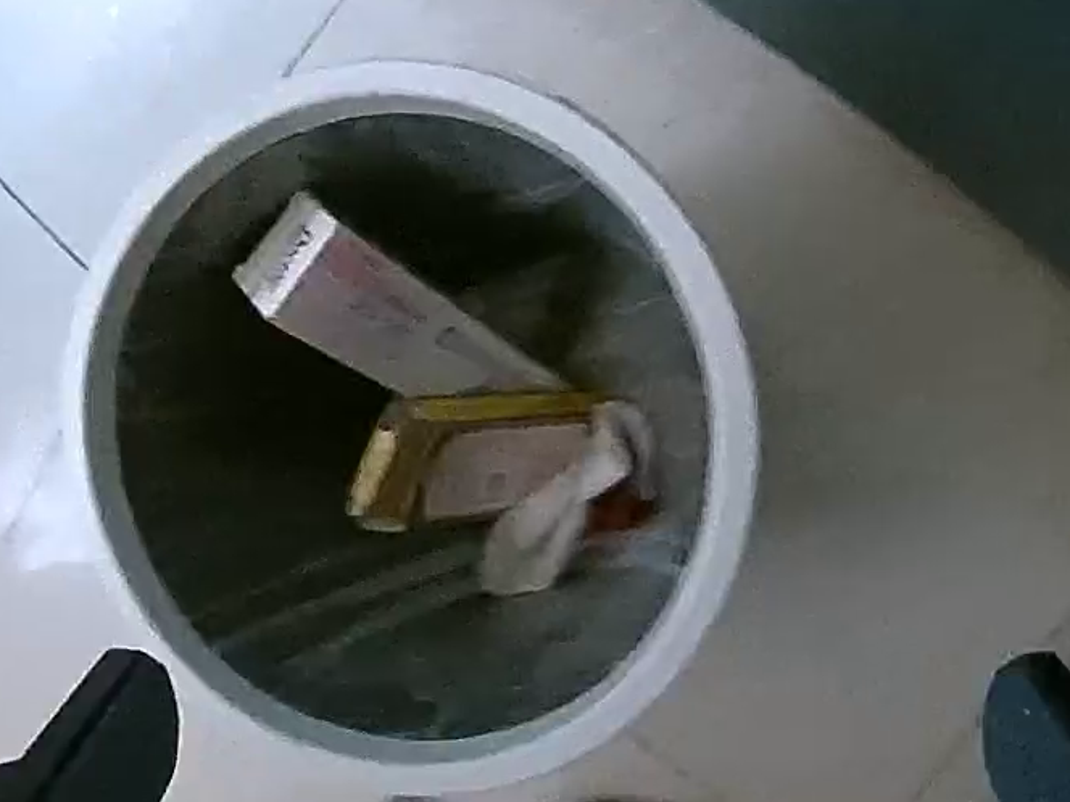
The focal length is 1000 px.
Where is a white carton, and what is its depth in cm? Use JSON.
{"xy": [311, 277], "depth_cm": 33.5}
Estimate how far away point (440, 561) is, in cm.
43.6
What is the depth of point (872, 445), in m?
0.516
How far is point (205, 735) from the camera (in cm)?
59.9
